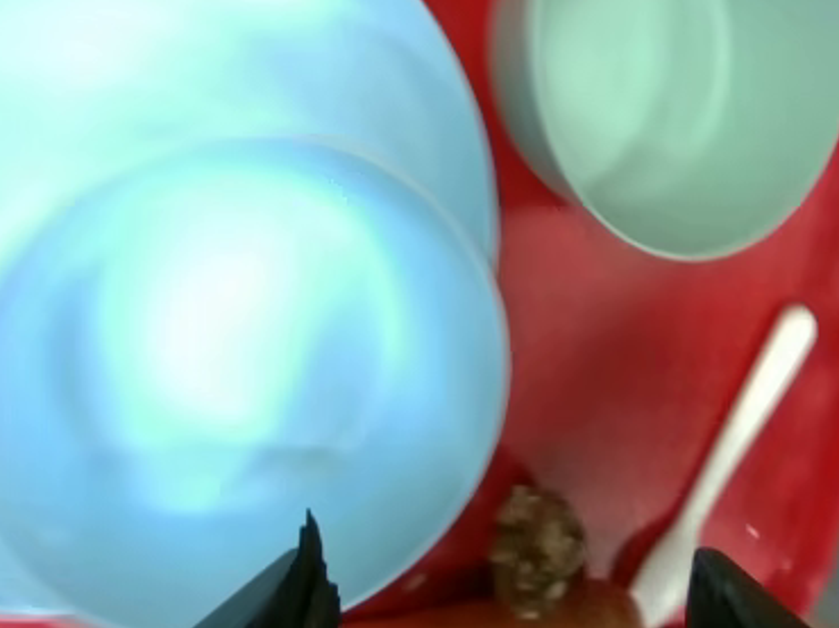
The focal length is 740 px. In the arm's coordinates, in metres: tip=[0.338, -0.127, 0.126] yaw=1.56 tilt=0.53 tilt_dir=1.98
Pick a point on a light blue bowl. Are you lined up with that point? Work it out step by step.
Light blue bowl: at (234, 359)
Spot straight below the gripper: (285, 341)
Error right in the image ~ -0.014 m
Error up in the image ~ -0.003 m
Image right, in the arm's axes = (cos(yaw), sin(yaw)) = (cos(1.56), sin(1.56)) = (0.011, 1.000)
Image up, in the arm's axes = (-sin(yaw), cos(yaw)) = (-1.000, 0.011)
Move = error right * image right + error up * image up = -0.014 * (0.011, 1.000) + (-0.003) * (-1.000, 0.011) = (0.003, -0.014) m
Goal = tip + move = (0.338, -0.127) + (0.003, -0.014) = (0.341, -0.141) m
Length of the move = sqrt(0.003**2 + (-0.014)**2) = 0.014 m
Lined up (within 0.02 m)? 0.014 < 0.02, so yes
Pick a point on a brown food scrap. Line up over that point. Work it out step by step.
Brown food scrap: at (538, 552)
Spot straight below the gripper: (285, 341)
Error right in the image ~ 0.077 m
Error up in the image ~ -0.081 m
Image right, in the arm's axes = (cos(yaw), sin(yaw)) = (cos(1.56), sin(1.56)) = (0.011, 1.000)
Image up, in the arm's axes = (-sin(yaw), cos(yaw)) = (-1.000, 0.011)
Move = error right * image right + error up * image up = 0.077 * (0.011, 1.000) + (-0.081) * (-1.000, 0.011) = (0.082, 0.076) m
Goal = tip + move = (0.338, -0.127) + (0.082, 0.076) = (0.420, -0.051) m
Length of the move = sqrt(0.082**2 + 0.076**2) = 0.112 m
Already lined up (within 0.02 m)? 0.112 >= 0.02, so no
